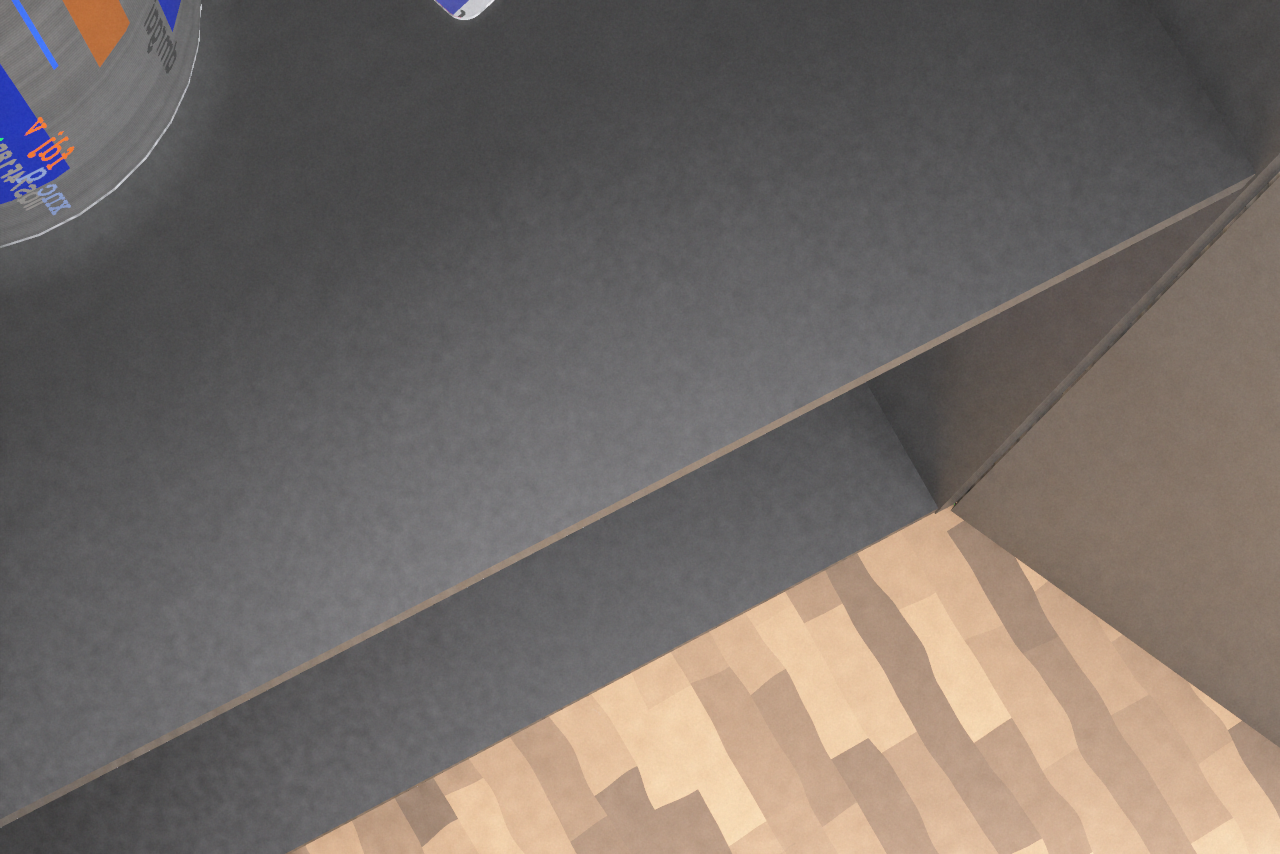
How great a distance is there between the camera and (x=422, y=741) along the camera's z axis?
1.738 ft

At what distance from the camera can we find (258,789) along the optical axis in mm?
525

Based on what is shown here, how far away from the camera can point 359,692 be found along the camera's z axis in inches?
20.96

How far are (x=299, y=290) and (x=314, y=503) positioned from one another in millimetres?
32

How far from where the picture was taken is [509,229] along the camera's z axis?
291 millimetres

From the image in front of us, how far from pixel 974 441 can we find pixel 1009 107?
0.658ft

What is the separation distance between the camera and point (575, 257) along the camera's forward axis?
0.954ft

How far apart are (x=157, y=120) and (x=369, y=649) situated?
0.894 feet

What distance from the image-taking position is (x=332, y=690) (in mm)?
532

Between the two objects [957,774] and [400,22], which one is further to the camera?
[957,774]

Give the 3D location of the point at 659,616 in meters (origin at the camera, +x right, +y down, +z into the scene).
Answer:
(0.005, 0.052, 0.540)

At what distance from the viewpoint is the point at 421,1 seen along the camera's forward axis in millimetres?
300

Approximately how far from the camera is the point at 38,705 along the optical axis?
0.893 feet

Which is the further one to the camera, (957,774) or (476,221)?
(957,774)

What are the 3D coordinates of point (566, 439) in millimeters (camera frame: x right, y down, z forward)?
(-11, 2, 284)

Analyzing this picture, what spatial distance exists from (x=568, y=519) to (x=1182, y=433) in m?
0.174

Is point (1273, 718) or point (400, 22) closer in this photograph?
point (400, 22)

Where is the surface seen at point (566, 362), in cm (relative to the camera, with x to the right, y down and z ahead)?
(-1.1, -0.9, 28.7)

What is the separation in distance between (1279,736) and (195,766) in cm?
29.4

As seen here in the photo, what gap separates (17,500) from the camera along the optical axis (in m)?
0.279

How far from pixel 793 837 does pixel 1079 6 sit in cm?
29.2
